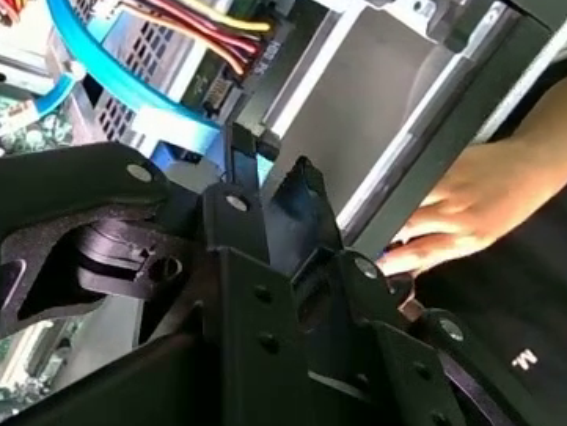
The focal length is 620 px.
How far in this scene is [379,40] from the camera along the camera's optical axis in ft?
0.876

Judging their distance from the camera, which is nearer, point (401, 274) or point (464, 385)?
point (464, 385)

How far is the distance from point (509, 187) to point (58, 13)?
0.434m

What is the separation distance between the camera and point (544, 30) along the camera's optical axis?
0.216 metres

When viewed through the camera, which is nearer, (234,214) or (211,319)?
(211,319)

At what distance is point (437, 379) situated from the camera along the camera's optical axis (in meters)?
0.097

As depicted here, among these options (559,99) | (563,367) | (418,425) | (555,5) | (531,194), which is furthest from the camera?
(563,367)

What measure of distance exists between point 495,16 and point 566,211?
58.0 cm

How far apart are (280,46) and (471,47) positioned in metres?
0.067

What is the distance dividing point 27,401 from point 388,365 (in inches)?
17.06

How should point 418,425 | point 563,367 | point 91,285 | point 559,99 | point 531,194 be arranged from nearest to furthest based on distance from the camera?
point 418,425
point 91,285
point 531,194
point 559,99
point 563,367

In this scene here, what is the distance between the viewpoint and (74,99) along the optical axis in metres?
0.263

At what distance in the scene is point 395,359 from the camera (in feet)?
0.312

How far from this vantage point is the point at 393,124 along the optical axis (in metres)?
0.240

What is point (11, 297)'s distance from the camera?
89mm

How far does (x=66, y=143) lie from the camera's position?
0.336 meters

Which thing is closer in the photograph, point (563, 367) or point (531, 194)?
point (531, 194)

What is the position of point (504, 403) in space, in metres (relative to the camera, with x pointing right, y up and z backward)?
(0.037, -0.032, -0.109)

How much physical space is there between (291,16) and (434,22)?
0.050m

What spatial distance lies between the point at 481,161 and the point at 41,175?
47.0 cm

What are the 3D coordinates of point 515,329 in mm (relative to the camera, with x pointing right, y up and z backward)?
(266, -134, -745)

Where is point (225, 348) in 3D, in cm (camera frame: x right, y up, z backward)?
(-0.8, -1.7, -8.0)

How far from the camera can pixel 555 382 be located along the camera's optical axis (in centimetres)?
71.1
